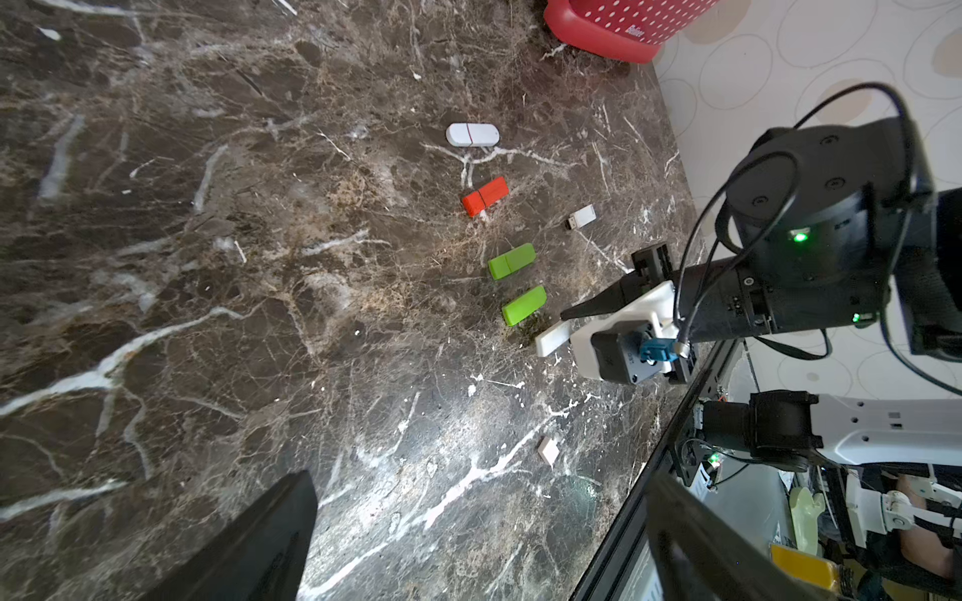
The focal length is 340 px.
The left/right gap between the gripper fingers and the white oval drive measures 0.3 in left.
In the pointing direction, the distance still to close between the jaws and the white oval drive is 10.7 in.
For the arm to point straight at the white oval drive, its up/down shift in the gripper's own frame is 3.0 in up.
